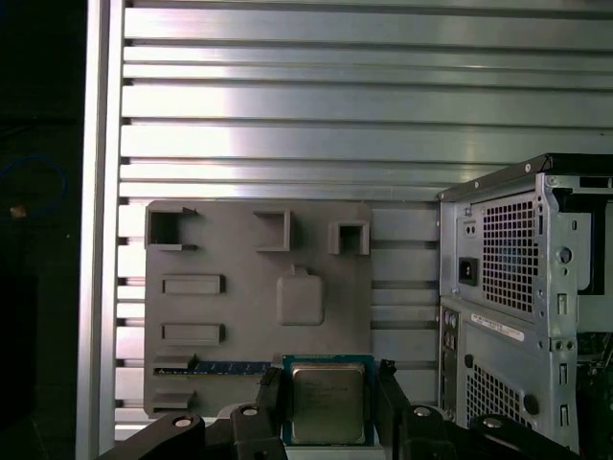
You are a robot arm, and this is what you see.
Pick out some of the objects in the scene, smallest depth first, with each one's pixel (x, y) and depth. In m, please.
1. metal computer case: [523, 265], 0.254 m
2. blue RAM stick: [198, 368], 0.349 m
3. blue cable: [52, 205], 1.221 m

